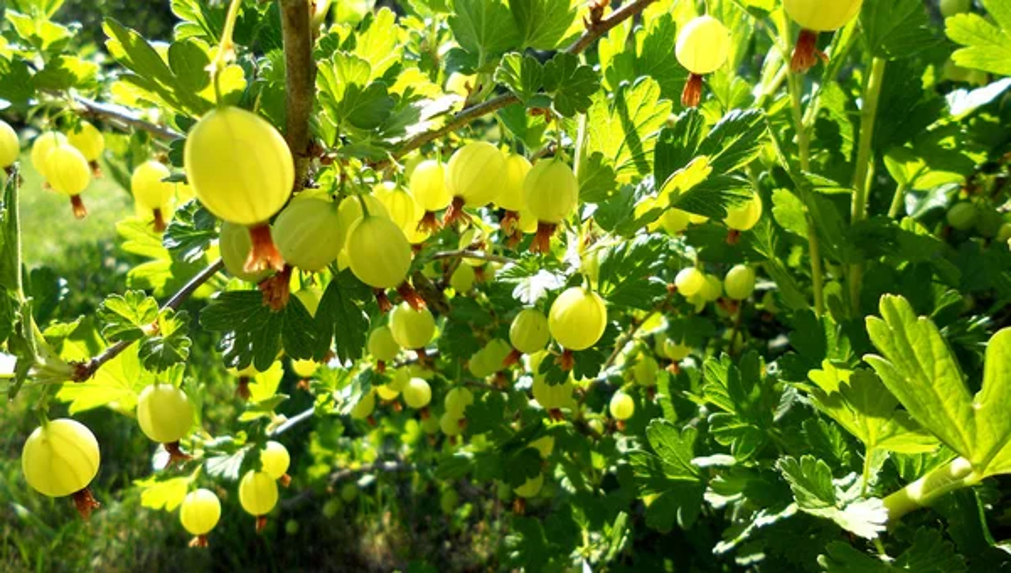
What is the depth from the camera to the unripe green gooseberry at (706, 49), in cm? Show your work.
Opposite edges: (702, 15), (702, 75)
Actual size across the line of sight ≈ 2.0 cm
Apparent size = 75 - 15 = 60 px
Focal length ≈ 720 px
Distance from the camera = focal length * actual size / apparent size = 720 * 2.0 / 60 = 24.0 cm
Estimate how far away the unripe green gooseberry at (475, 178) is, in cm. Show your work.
Opposite edges: (475, 141), (475, 207)
Actual size across the line of sight ≈ 2.1 cm
Apparent size = 207 - 141 = 66 px
Distance from the camera = focal length * actual size / apparent size = 720 * 2.1 / 66 = 22.9 cm
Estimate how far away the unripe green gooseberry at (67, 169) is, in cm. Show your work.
Opposite edges: (68, 143), (68, 196)
Actual size across the line of sight ≈ 2.6 cm
Apparent size = 196 - 143 = 53 px
Distance from the camera = focal length * actual size / apparent size = 720 * 2.6 / 53 = 35.3 cm
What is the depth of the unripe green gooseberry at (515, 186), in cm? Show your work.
Opposite edges: (521, 155), (507, 211)
Actual size across the line of sight ≈ 2.0 cm
Apparent size = sqrt((521 - 507)^2 + (211 - 155)^2) = 58 px
Distance from the camera = focal length * actual size / apparent size = 720 * 2.0 / 58 = 24.8 cm
